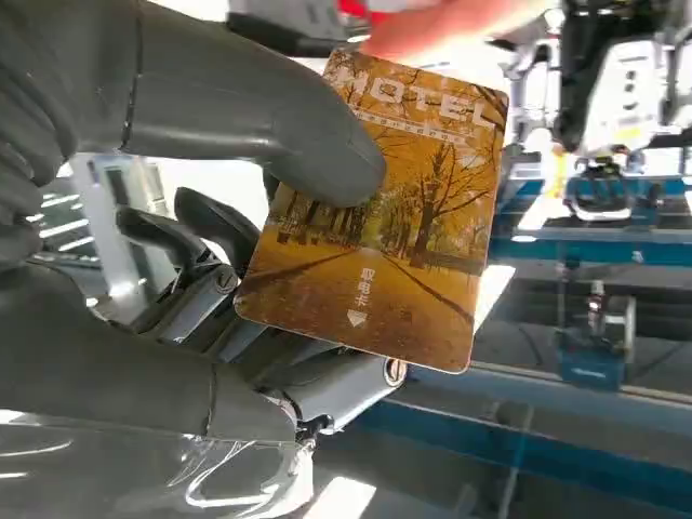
<question>Checking: how far is the point at x=608, y=143 from my camera right now (m)? Return JSON.</question>
<answer>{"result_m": 1.66}</answer>
<question>Compute the depth of the point at x=536, y=125 in camera coordinates. (Unit: m) Return JSON.</question>
<answer>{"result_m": 1.70}</answer>
<question>In this picture, how far from the camera is the point at x=290, y=32 (m)? Return JSON.</question>
<answer>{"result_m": 1.13}</answer>
<question>Camera distance of the point at x=677, y=121 (m)? Return JSON.</question>
<answer>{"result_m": 1.75}</answer>
